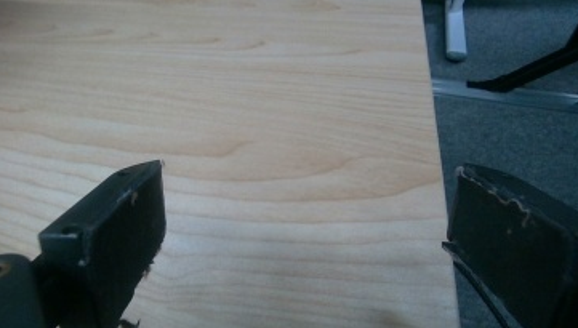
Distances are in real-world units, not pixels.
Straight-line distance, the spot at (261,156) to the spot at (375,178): 55 mm.
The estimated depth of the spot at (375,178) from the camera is 162 mm.
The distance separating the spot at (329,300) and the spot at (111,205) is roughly 84 mm.
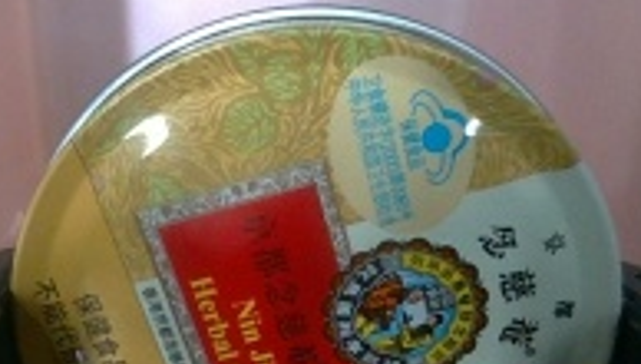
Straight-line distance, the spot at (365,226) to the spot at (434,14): 179 mm.
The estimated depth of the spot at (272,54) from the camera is 74 mm.
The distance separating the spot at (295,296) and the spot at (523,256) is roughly 25 mm.
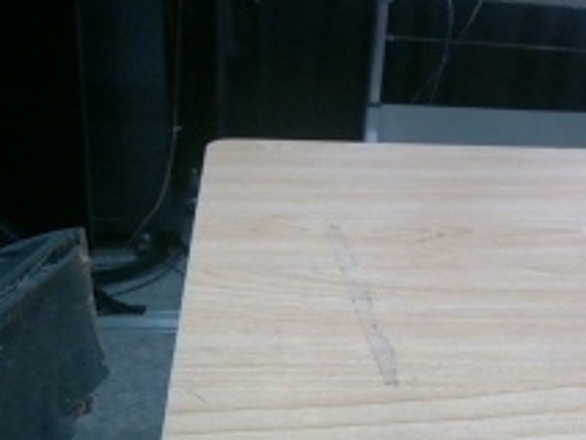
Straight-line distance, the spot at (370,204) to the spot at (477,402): 172 mm.
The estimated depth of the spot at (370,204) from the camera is 361 mm.
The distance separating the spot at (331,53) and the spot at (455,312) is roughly 1082 mm.
